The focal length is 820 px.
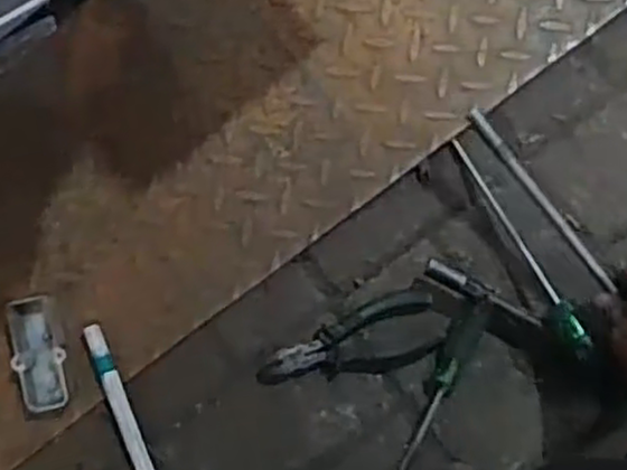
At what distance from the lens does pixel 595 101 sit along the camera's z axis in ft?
2.45

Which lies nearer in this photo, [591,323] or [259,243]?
[591,323]

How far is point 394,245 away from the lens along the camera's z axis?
2.416 ft

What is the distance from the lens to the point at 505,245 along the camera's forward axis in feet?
2.35

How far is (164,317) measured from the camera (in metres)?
0.73

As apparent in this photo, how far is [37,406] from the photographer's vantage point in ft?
2.36

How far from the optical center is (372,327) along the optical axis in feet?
2.34

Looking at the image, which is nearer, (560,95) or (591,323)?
(591,323)

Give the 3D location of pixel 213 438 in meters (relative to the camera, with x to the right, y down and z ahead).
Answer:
(-0.088, 0.179, 0.721)

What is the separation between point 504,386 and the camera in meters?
0.71

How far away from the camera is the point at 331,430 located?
0.71 m

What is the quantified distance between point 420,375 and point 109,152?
0.34 m

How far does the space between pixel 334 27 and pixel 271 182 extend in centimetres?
15.6

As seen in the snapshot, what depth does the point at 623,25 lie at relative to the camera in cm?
74.9

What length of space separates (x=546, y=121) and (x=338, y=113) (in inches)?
7.41

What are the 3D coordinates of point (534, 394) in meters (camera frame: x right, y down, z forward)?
(0.191, 0.138, 0.702)

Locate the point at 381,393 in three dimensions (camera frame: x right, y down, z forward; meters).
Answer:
(0.059, 0.138, 0.713)

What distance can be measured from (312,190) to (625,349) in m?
0.29

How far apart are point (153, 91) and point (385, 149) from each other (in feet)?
0.71

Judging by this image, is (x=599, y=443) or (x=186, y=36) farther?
(x=186, y=36)

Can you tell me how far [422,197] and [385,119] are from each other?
78 millimetres
